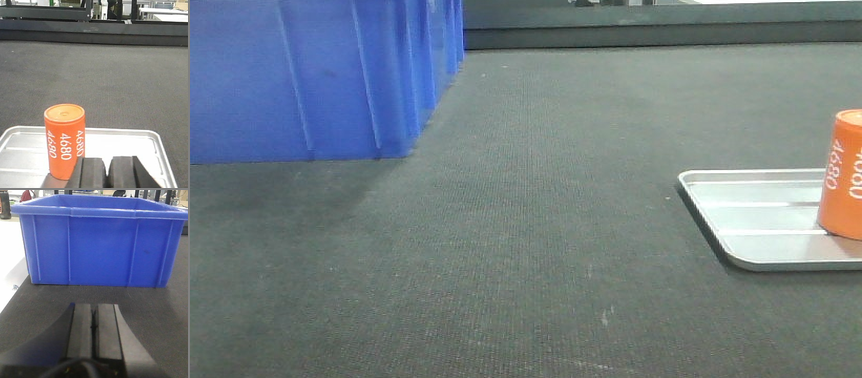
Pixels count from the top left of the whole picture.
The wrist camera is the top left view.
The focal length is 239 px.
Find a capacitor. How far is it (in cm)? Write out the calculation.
Position in the image: (64, 140)
Edge pixels: (47, 143), (84, 140)
Size in pixels = √((84 − 47)² + (143 − 140)²) = 37 px
Real size ≈ 4.4 cm
Distance from the camera = focal length × real size / size in pixels = 239 × 4.4 / 37 = 28.4 cm
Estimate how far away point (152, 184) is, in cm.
8.9
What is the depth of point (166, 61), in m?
0.77
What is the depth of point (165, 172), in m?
0.31
